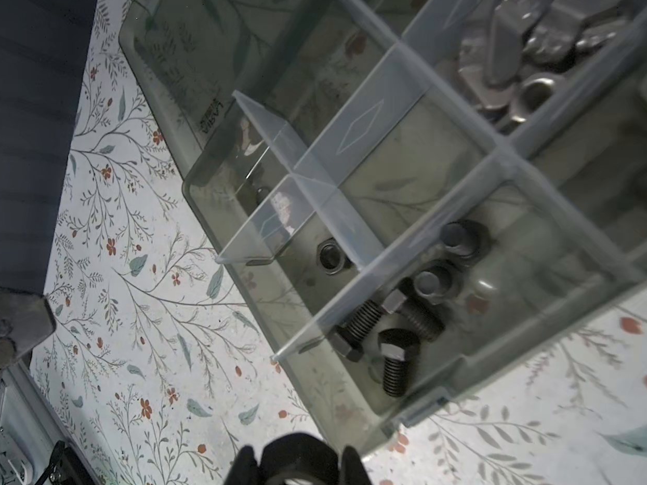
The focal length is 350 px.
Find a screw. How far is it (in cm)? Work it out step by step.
Pixel: (402, 304)
Edges: (392, 290), (438, 335)
Span in the image = sqrt((438 - 392)^2 + (335 - 290)^2) = 64 px
Actual span: about 3.3 cm
Distance from the camera = focal length * actual span / span in the image = 350 * 3.3 / 64 = 18.0 cm
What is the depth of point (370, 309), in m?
0.208
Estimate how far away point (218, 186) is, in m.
0.263
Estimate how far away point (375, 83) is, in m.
0.164
